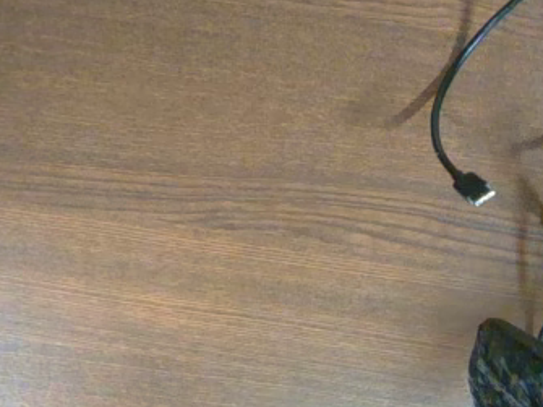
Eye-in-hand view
Would the small plug at pixel <474, 188> remain out ahead of the end effector after it moves 100 mm forward? Return JSON.
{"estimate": true}
Sideways distance, fingertips to the small plug at pixel <474, 188> in millimeters? Roughly is fine. Return JSON. Use signs: + is right.
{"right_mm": 178}
